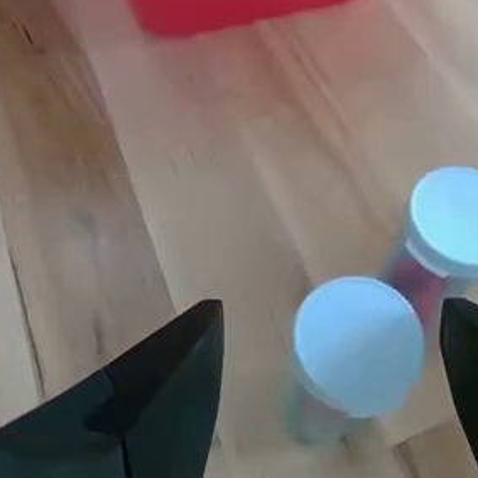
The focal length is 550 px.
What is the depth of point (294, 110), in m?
0.214
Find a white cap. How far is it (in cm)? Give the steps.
Pixel: (357, 333)
Endpoints: (358, 277), (358, 418)
Apparent size = 418 - 277 = 141 px
Physical size: about 2.7 cm
Depth = focal length * physical size / apparent size = 550 * 2.7 / 141 = 10.5 cm
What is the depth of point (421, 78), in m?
0.228
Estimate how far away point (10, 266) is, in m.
0.173
